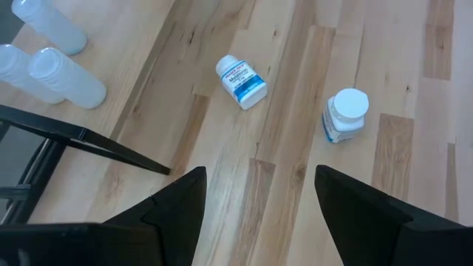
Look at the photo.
[request] Using a camera-centered coordinate system with x forward, y right, z down, where is the small pale-capped medicine bottle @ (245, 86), in cm?
[reply] [36.0, 1.0, -7.4]
